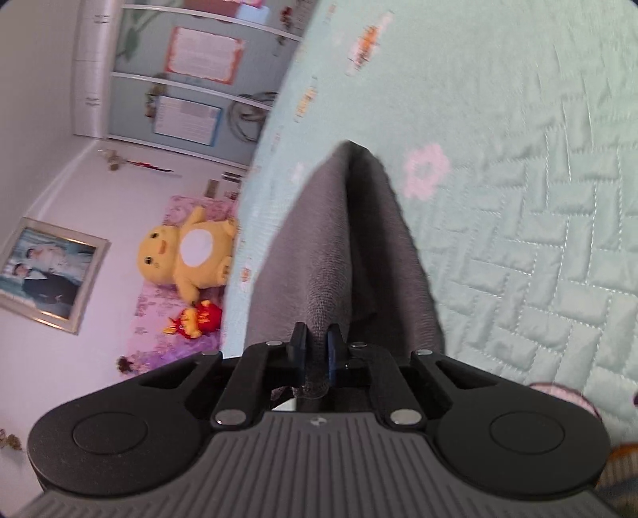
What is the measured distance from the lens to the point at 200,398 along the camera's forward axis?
6.4 centimetres

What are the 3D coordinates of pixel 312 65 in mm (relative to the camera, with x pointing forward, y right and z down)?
(746, -24, -573)

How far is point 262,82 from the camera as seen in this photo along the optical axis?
2.097 meters

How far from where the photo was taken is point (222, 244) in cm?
153.0

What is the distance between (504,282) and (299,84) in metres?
0.943

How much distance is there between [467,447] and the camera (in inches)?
1.83

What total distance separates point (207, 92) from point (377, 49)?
7.600ft

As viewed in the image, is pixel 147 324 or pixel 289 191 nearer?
pixel 289 191

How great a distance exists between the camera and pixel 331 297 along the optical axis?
0.468ft

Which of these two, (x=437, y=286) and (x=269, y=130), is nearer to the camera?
(x=437, y=286)

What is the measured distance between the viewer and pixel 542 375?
9.7 cm

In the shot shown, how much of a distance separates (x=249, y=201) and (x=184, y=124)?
162.2 centimetres

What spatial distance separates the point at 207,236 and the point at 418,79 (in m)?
1.475

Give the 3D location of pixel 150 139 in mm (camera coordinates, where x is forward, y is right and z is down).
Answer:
(2338, -1618, -1142)

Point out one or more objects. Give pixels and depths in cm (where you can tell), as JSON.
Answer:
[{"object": "small red toy", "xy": [197, 318], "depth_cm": 138.3}, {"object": "yellow plush toy", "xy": [187, 252], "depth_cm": 149.3}, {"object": "garment", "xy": [319, 255]}]

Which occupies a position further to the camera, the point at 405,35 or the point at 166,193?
the point at 166,193

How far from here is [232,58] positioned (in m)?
1.890

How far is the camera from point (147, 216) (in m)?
1.958
